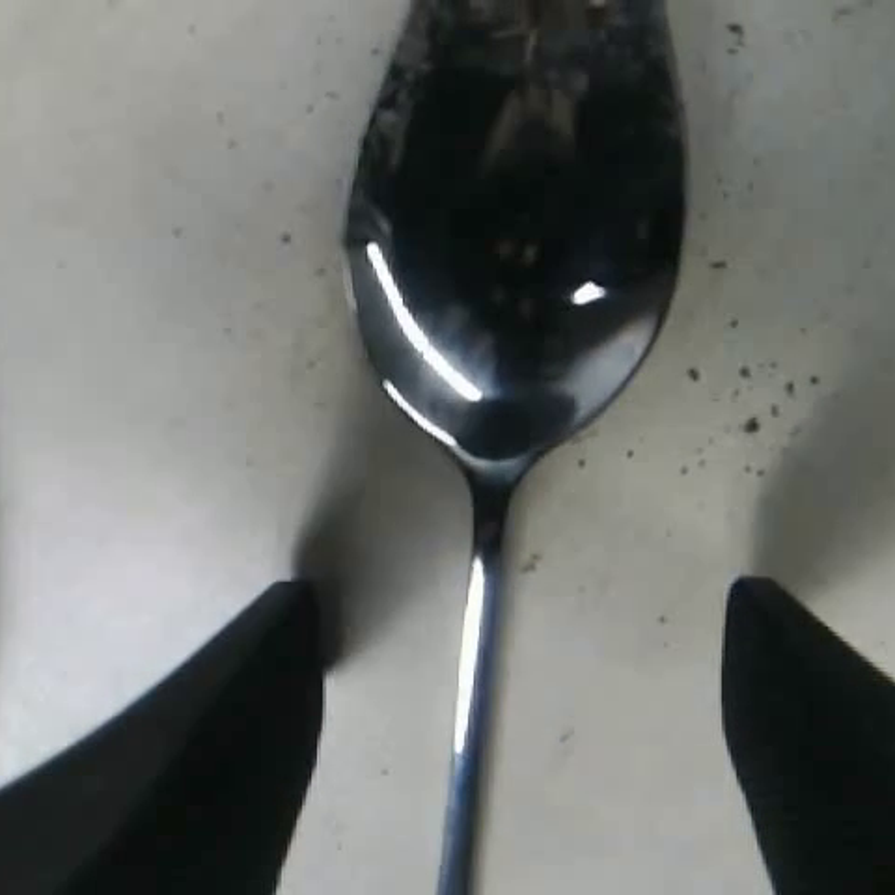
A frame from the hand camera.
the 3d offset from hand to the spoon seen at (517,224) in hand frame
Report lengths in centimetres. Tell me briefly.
0.1 cm left, 5.6 cm up and 0.3 cm back.
